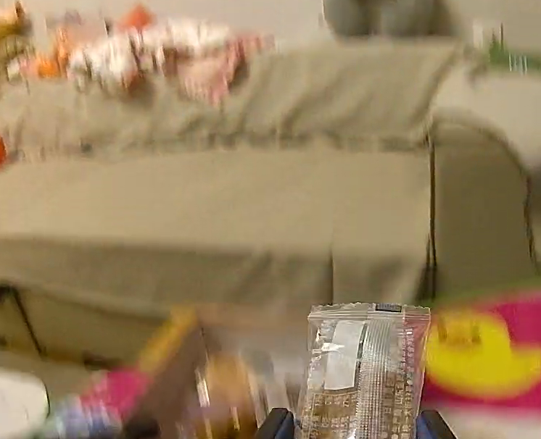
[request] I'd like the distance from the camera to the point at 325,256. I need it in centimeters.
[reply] 96.3cm
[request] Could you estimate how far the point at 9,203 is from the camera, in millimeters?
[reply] 1476mm
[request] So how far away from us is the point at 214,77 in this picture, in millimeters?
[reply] 1584mm
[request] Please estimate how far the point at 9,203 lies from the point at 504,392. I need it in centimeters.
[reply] 145.2cm
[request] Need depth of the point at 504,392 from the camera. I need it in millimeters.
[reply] 433mm
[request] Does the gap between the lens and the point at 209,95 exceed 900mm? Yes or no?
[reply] yes
